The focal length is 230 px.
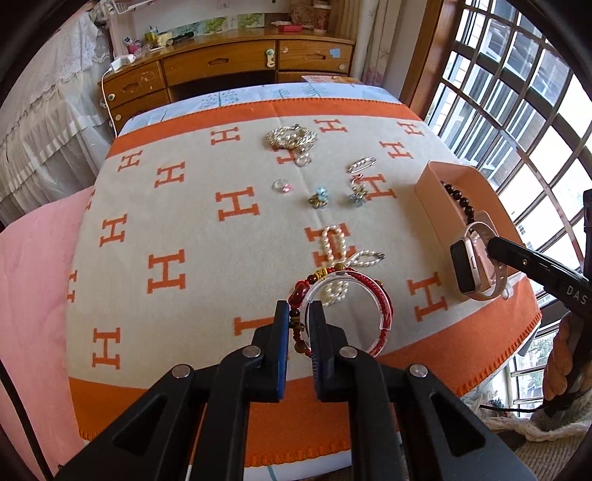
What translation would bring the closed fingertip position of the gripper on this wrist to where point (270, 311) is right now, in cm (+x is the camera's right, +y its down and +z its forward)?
(-2.1, 1.8, 6.5)

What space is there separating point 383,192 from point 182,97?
1.035m

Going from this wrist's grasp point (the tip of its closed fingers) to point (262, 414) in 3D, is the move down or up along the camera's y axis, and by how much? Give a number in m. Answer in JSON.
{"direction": "down", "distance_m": 0.100}

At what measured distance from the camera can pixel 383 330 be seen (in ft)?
0.410

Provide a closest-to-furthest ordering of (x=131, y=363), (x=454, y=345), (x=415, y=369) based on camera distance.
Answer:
(x=415, y=369), (x=131, y=363), (x=454, y=345)

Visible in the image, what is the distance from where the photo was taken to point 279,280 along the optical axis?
0.685ft

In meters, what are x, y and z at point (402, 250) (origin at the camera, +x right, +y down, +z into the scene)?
(0.117, -0.001, 0.230)

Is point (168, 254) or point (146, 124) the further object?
point (146, 124)

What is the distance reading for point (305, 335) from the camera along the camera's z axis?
114mm

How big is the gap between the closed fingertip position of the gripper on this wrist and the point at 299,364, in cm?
7.4

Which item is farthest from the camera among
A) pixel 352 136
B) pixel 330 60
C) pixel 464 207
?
pixel 330 60

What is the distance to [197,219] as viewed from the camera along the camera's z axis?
23.6 cm

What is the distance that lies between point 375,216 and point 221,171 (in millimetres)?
200

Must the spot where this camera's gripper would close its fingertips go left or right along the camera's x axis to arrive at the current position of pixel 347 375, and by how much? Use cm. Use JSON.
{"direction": "right", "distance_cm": 1.9}

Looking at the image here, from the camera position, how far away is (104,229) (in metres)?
0.226

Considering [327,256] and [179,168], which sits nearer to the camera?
[327,256]

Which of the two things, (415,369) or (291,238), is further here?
(291,238)

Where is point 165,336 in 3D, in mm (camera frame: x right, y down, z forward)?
(-120, 79, 176)

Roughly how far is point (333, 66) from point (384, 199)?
91.3 centimetres

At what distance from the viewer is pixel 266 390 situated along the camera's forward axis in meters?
0.063

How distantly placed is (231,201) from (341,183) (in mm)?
135

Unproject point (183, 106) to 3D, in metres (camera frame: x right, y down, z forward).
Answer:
(-0.241, -0.314, 0.377)

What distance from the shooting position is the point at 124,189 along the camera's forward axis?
25.8 centimetres

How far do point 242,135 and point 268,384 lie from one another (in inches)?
13.36

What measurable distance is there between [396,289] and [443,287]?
63 millimetres

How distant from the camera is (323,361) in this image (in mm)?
74

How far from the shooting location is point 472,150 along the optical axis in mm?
1115
